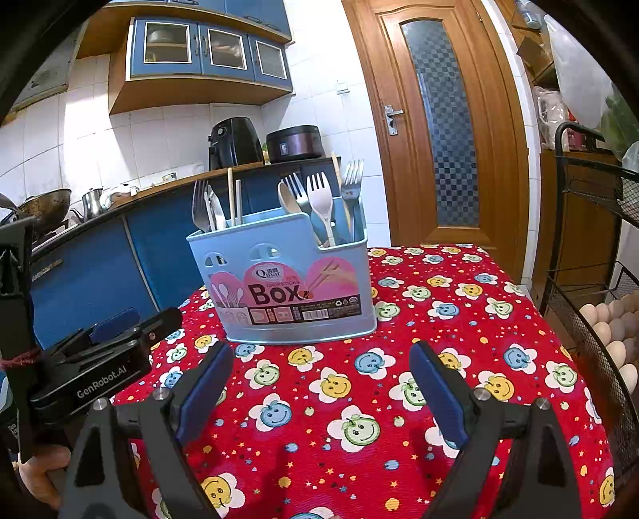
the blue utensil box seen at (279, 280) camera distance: 24 cm
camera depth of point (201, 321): 35 cm
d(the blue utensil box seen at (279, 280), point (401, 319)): 15 cm
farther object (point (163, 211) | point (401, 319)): point (163, 211)
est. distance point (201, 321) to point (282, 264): 21 cm
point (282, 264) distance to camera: 23 cm
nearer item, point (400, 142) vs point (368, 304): point (368, 304)
